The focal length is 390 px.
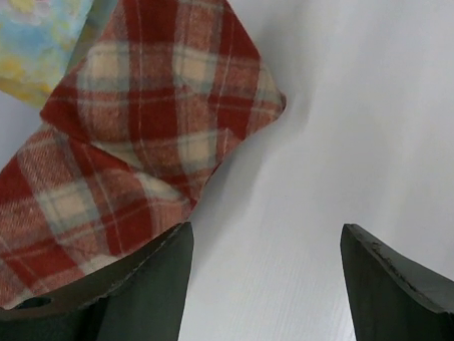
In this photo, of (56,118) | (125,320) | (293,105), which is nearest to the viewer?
(125,320)

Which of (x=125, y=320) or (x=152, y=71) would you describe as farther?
(x=152, y=71)

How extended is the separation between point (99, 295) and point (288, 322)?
40.0cm

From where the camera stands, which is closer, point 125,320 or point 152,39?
point 125,320

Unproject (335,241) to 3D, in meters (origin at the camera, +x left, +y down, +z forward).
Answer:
(-0.122, 0.081, 0.439)

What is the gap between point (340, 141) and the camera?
0.474m

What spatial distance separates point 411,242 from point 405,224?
0.067 feet

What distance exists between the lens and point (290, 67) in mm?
536

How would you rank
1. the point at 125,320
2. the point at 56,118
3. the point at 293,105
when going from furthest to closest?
the point at 293,105 > the point at 56,118 > the point at 125,320

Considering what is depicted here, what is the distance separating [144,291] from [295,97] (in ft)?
1.466

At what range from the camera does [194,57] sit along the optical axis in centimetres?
41.0

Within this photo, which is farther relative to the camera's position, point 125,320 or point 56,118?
point 56,118

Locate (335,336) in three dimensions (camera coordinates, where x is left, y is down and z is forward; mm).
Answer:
(-118, 182, 414)

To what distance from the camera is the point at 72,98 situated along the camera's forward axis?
368 millimetres

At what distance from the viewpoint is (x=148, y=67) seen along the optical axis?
394 mm

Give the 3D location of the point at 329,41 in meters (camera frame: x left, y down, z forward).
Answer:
(-0.132, -0.166, 0.517)

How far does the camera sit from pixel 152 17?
0.381 metres

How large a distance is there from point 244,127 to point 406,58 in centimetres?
20.8

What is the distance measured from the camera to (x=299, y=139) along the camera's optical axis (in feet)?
1.643

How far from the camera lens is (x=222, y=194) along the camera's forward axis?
1.742ft

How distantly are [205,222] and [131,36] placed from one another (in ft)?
0.826

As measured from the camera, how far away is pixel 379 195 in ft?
1.423

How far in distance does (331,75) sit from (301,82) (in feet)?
0.135
